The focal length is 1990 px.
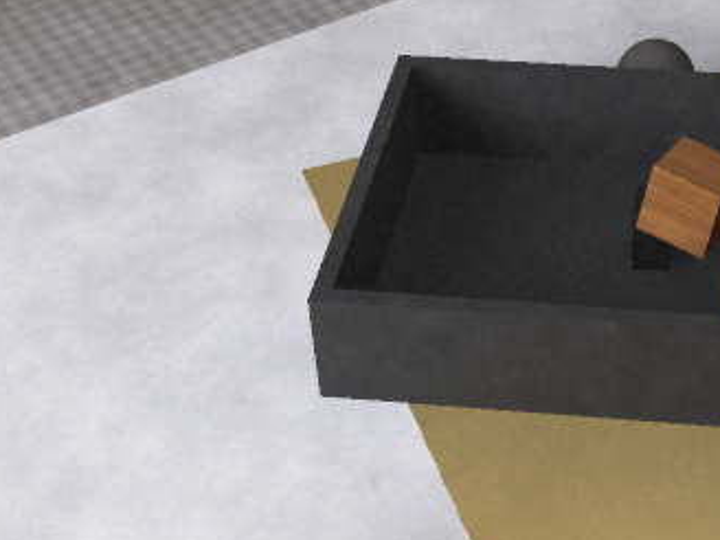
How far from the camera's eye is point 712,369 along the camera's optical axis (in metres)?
1.126

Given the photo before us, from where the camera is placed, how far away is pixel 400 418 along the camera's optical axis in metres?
1.187

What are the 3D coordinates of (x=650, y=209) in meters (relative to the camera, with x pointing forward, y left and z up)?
(1.238, -0.181, 0.037)

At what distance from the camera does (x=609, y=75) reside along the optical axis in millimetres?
1313

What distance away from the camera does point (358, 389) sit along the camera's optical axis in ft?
3.922

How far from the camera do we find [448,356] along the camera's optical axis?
1.163 metres

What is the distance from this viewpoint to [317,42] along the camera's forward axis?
4.975 feet

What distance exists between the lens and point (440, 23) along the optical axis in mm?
1525

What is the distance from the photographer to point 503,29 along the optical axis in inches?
59.46

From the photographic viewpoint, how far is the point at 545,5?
153.3cm
